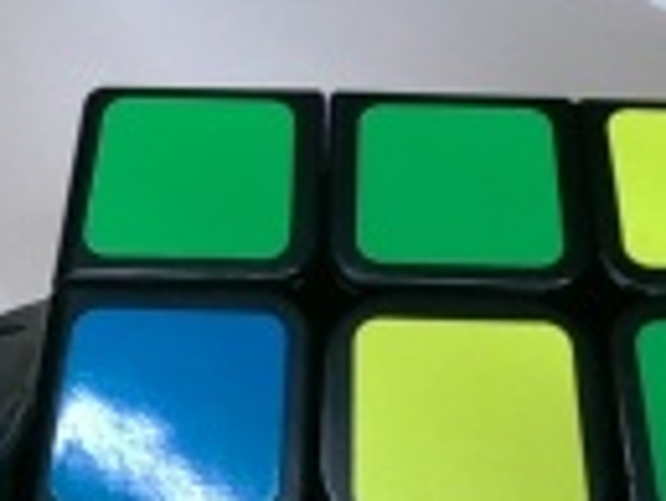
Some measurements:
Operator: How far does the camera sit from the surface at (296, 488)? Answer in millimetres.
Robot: 77 millimetres
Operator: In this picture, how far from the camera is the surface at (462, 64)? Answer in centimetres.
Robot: 14.9 centimetres
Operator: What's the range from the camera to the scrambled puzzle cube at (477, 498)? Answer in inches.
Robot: 3.0 inches
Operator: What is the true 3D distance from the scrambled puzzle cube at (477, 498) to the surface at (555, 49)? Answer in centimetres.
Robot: 7.4 centimetres
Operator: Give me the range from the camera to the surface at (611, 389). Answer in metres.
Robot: 0.082 metres
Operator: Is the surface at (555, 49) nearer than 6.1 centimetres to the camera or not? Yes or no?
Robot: no
